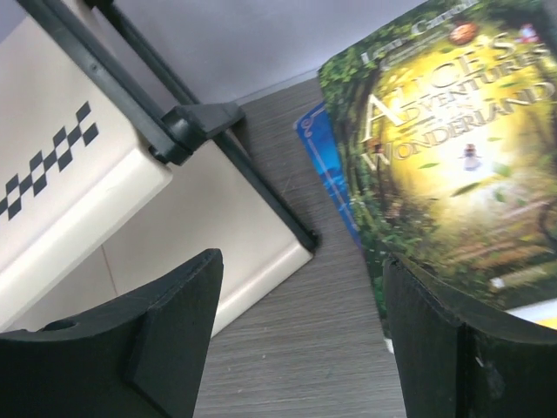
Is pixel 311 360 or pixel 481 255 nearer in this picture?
pixel 481 255

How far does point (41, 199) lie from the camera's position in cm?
24.3

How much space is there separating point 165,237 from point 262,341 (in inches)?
6.95

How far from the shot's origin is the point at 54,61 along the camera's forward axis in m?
0.30

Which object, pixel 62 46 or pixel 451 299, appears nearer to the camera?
pixel 451 299

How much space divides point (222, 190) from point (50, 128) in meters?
0.21

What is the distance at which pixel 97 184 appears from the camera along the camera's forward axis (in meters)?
0.22

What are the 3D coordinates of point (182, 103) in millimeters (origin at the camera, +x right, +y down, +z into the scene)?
(-85, -95, 346)

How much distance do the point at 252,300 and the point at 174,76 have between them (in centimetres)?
23.2

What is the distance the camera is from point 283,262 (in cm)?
38.1

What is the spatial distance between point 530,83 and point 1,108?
14.87 inches

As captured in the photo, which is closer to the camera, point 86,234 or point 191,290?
point 191,290

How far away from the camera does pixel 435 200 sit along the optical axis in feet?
0.71

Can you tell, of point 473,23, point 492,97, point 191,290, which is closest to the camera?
point 191,290

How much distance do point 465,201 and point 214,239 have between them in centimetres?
28.9

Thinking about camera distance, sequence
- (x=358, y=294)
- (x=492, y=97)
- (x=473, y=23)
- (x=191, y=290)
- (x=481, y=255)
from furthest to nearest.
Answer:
(x=358, y=294) → (x=473, y=23) → (x=492, y=97) → (x=481, y=255) → (x=191, y=290)

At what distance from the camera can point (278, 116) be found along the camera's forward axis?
1.588 feet

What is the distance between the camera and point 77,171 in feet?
0.77

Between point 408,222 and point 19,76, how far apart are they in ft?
1.05

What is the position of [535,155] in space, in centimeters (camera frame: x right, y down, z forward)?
(13.9, -2.9, 19.3)

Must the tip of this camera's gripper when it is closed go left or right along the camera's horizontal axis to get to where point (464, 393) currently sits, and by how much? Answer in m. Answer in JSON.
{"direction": "right", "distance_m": 0.028}

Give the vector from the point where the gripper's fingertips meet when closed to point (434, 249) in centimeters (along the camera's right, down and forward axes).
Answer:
(8.1, 0.3, 6.0)

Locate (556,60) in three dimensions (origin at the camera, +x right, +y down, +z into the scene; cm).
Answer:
(15.8, -8.4, 20.0)

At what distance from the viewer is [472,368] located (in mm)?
68

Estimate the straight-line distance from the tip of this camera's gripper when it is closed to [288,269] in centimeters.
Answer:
24.1

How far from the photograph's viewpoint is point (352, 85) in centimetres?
27.8

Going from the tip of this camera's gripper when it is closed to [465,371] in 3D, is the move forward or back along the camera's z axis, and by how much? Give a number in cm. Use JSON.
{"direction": "back", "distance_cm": 7.8}
